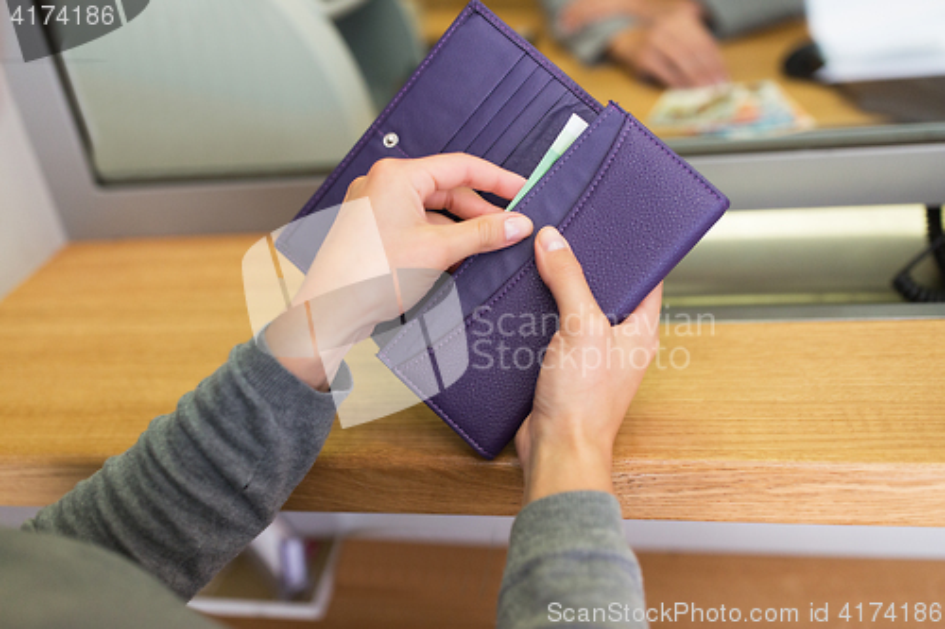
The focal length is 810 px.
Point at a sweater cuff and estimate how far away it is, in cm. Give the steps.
Position in the image: (567, 526)
Edge pixels: (513, 535), (622, 520)
Size in pixels = √((622 − 513)² + (535 − 520)²) = 110 px
True size ≈ 7.0 cm
Depth = focal length × true size ÷ size in pixels = 810 × 7.0 ÷ 110 = 51.5 cm
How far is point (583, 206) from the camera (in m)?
0.612
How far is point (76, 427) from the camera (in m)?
0.716
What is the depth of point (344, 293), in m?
0.600
